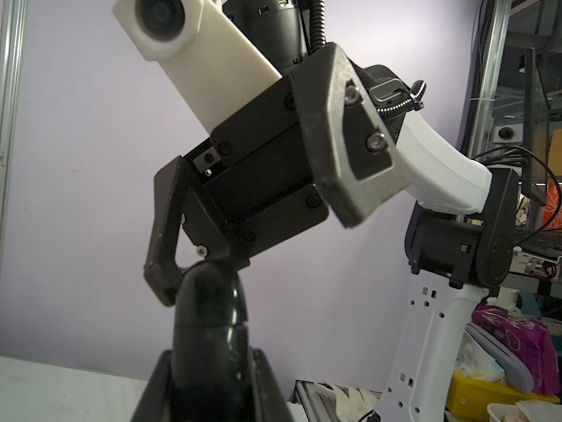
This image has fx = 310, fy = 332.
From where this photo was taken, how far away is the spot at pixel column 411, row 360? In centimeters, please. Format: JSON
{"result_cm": 42.3}
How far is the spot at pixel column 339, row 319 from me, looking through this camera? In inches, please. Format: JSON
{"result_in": 30.0}
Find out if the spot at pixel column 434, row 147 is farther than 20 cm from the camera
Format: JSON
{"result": true}
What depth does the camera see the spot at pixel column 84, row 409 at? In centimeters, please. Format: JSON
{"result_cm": 49.2}
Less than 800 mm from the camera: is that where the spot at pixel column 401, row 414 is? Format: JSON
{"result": true}
